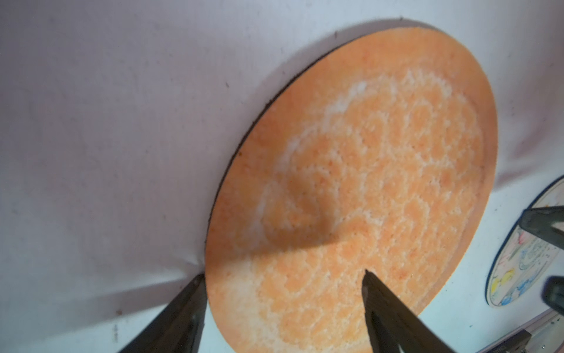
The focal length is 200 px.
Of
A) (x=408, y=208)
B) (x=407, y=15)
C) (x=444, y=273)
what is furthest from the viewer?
(x=444, y=273)

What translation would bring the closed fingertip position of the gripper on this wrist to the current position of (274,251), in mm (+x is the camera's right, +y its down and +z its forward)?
(-4, -15, 2)

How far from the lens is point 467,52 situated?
104 mm

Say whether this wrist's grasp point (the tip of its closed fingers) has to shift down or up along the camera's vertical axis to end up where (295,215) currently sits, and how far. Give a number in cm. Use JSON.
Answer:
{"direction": "up", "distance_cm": 3.2}

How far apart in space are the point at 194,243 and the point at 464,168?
0.172m

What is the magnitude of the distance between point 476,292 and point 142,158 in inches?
13.35

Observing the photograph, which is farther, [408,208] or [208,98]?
[408,208]

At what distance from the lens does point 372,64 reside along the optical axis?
85 mm

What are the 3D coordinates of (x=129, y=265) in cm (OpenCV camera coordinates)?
(-6.2, 3.5, 8.0)

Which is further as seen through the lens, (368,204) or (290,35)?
(368,204)

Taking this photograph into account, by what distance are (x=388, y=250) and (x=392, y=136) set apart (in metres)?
0.071

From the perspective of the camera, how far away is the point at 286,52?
7.6cm

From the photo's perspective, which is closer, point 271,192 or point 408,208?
point 271,192

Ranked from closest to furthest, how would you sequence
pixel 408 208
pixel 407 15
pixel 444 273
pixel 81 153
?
pixel 81 153 → pixel 407 15 → pixel 408 208 → pixel 444 273

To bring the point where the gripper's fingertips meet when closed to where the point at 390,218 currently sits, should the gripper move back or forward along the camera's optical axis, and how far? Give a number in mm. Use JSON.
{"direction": "forward", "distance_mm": 24}

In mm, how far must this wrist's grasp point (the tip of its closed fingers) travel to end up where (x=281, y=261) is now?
10

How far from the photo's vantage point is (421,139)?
109 millimetres

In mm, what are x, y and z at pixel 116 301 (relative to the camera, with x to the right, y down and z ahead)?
(-69, 50, 82)

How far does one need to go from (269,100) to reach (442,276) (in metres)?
0.205

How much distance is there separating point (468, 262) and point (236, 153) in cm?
24.7

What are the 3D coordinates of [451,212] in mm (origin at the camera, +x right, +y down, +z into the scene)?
(123, 26, 143)

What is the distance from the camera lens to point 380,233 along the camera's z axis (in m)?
0.120

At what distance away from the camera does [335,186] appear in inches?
3.84

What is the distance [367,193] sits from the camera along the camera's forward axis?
106 millimetres

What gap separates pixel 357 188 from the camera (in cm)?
10.3

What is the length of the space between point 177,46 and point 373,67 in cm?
7.7

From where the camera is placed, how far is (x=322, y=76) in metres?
0.079
